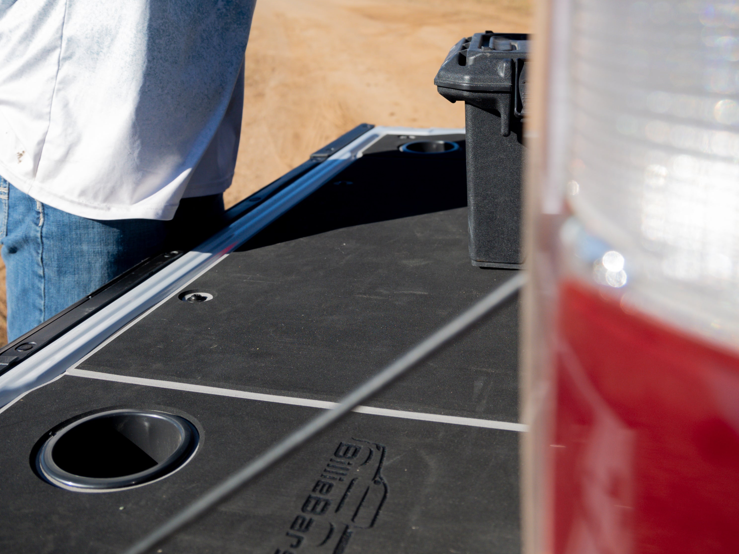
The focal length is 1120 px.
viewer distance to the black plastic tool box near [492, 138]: 118.4 centimeters
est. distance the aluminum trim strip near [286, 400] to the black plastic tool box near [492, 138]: 40.6 centimeters
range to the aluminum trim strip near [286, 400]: 90.5 centimeters
